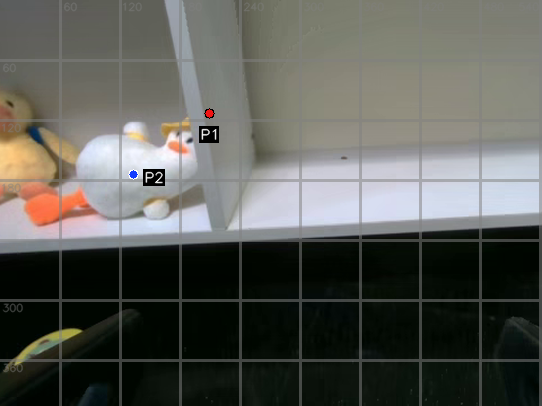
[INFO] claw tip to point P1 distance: 9 inches
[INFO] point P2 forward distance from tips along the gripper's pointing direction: 8 inches
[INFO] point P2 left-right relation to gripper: left
